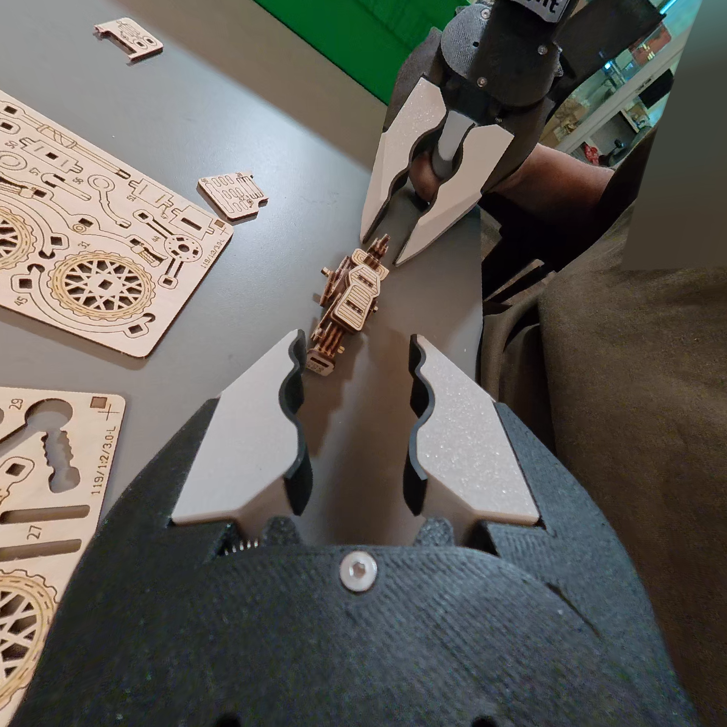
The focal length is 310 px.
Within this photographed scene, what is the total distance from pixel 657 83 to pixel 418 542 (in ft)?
16.52

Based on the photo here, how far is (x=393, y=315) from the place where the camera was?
0.22 metres

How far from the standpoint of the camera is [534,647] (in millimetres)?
42

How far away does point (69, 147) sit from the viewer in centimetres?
14.1

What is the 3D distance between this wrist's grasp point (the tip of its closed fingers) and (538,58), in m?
0.20

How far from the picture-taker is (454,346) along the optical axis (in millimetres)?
241

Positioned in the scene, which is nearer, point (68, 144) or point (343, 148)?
point (68, 144)

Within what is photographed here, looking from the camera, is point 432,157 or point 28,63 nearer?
point 28,63

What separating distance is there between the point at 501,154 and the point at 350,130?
0.526 ft

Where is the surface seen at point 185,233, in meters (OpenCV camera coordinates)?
(-0.090, -0.066, 0.155)

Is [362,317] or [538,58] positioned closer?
[362,317]

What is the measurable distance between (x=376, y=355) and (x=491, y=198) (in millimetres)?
264

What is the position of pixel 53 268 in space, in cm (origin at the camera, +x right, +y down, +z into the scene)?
(-12.2, -3.7, 12.0)

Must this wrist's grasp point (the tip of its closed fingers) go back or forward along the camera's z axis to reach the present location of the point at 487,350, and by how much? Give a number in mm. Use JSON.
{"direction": "forward", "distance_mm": 84}

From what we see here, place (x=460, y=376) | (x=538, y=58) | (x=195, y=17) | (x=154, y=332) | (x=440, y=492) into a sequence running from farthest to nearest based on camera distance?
(x=195, y=17), (x=538, y=58), (x=154, y=332), (x=460, y=376), (x=440, y=492)

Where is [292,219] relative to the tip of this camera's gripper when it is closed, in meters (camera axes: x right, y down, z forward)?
(-0.047, -0.080, 0.048)

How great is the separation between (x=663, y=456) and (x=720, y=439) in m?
0.02

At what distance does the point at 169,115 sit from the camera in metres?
0.18

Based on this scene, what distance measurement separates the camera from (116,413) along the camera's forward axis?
4.45 inches

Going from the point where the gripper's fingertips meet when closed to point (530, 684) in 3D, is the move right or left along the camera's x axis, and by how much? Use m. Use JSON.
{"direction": "right", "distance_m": 0.022}

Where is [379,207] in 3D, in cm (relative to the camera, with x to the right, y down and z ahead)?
(1.0, -9.3, 18.2)

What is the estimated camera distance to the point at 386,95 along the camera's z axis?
0.33m

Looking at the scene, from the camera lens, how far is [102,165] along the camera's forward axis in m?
0.14

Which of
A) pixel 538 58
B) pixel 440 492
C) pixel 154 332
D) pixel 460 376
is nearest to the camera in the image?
pixel 440 492

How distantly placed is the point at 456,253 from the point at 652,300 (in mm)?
164

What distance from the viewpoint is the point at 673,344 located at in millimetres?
153

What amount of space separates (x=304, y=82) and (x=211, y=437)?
0.33 metres
